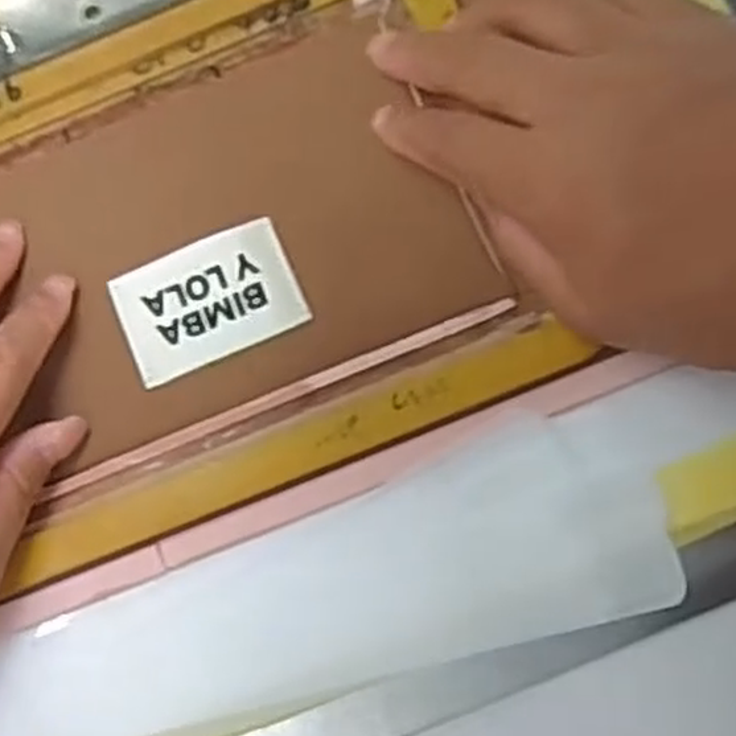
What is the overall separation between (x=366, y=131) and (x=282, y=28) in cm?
4.9

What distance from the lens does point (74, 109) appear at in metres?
0.341

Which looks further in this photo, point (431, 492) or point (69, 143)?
point (69, 143)

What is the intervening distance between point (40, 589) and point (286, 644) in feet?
0.264

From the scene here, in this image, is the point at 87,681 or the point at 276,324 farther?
the point at 276,324

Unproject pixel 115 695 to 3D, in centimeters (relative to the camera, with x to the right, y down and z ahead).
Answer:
(-7.9, 10.2, 28.6)

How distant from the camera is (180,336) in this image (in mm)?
318

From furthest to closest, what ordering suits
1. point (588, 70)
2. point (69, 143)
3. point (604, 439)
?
1. point (69, 143)
2. point (604, 439)
3. point (588, 70)

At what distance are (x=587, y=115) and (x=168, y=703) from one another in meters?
0.208

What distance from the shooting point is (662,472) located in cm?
30.5

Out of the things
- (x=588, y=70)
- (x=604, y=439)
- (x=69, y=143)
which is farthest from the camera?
(x=69, y=143)

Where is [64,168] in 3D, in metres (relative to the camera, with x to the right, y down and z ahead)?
(-0.107, -0.069, 0.339)

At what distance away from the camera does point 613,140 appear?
26.5 centimetres

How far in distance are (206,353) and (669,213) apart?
14.5cm

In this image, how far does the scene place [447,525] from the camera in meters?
0.303

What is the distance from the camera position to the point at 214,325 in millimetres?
320

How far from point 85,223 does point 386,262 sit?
105 millimetres

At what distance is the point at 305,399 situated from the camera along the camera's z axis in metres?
0.310

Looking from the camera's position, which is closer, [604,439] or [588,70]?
[588,70]

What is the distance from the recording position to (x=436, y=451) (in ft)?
1.012

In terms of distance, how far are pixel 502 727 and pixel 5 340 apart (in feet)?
0.631

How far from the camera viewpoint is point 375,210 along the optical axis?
32.8cm

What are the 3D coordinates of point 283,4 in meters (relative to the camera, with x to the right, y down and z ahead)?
(-0.030, -0.123, 0.348)
